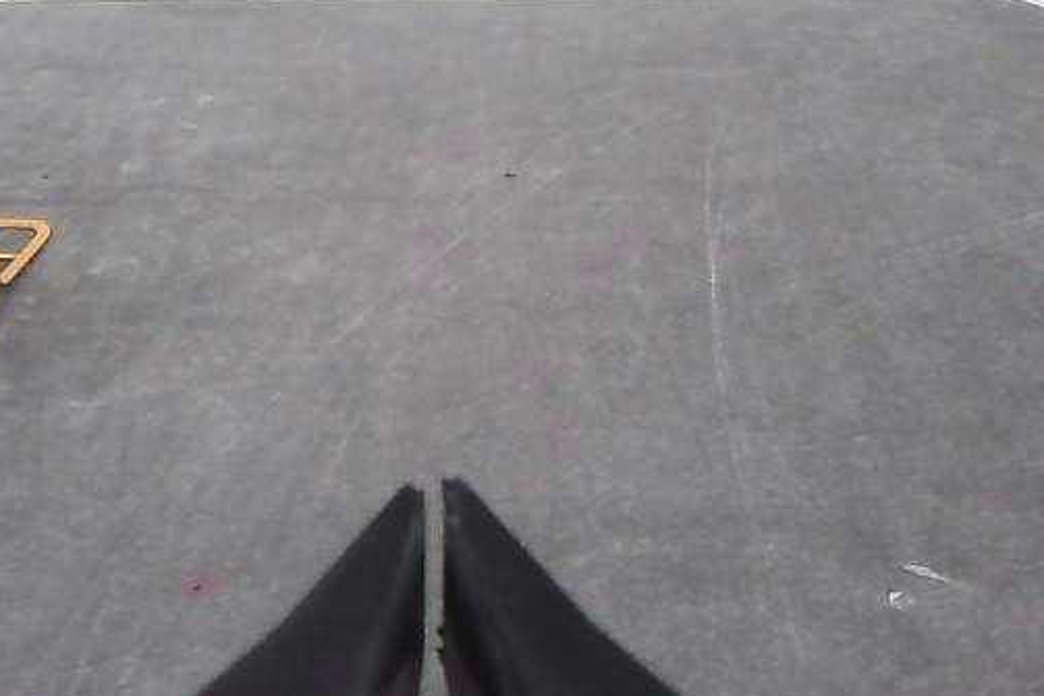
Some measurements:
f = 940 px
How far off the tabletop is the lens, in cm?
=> 20.4 cm
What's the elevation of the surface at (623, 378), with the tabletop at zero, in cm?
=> 0.0 cm
